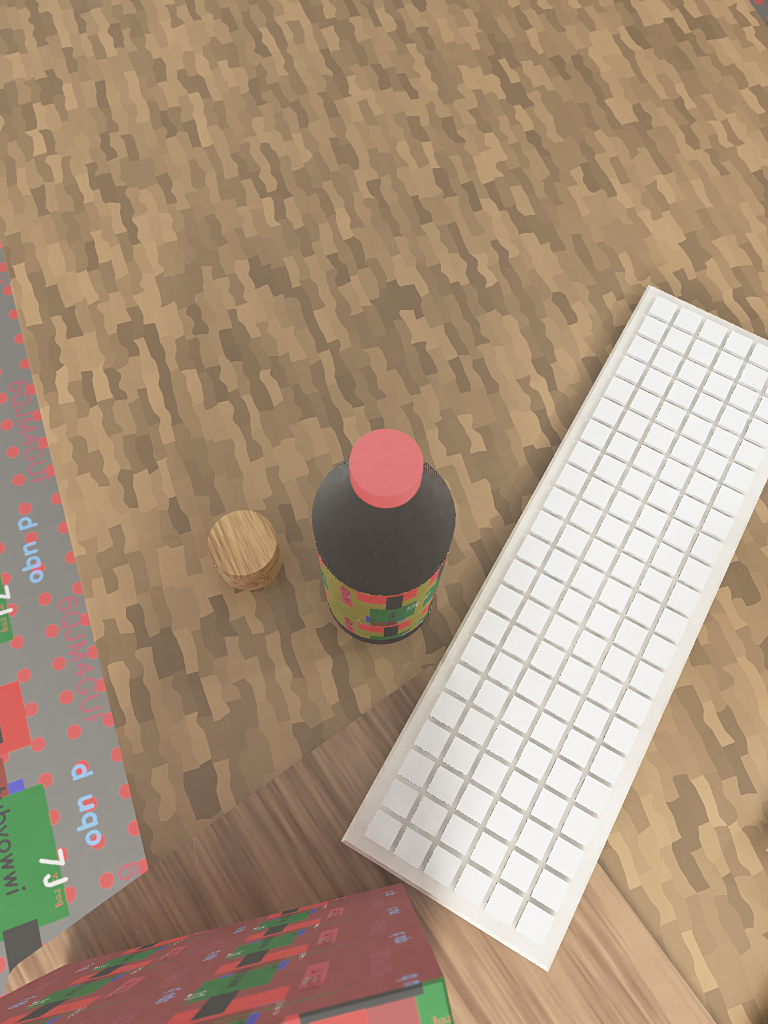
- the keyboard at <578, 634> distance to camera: 49.8 cm
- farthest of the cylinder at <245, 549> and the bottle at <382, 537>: the cylinder
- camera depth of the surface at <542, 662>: 48.8 cm
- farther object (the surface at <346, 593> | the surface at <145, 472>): the surface at <145, 472>
